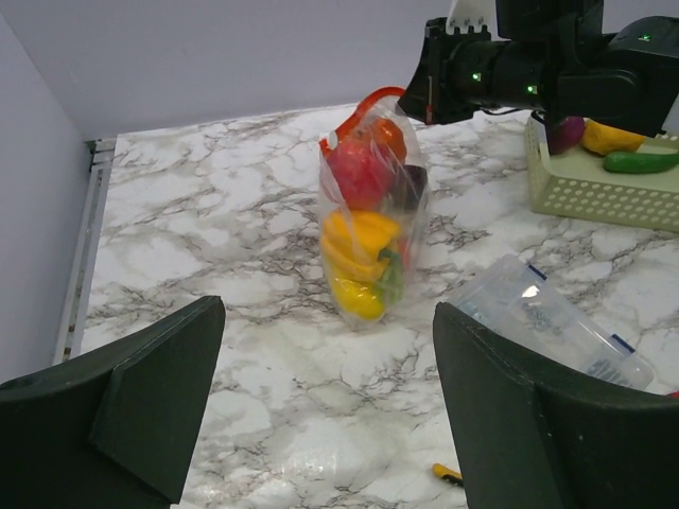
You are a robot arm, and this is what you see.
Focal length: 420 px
How far back from the lens is the spot at [447, 218], in m? Round it.
Answer:
0.61 meters
Depth reading at the spot at [574, 188], in m? Round it.
Answer:
0.56 meters
Please report how much more distance separates the camera from the spot at [228, 242] than from the spot at [452, 79]. (in m) Round it.
Answer:
0.18 meters
How far off is the spot at [656, 202] from whoever took this picture, in m? Round it.
Answer:
0.55 meters
please estimate depth for the spot at [602, 172]
(in m) Round it.
Answer:
0.66 meters
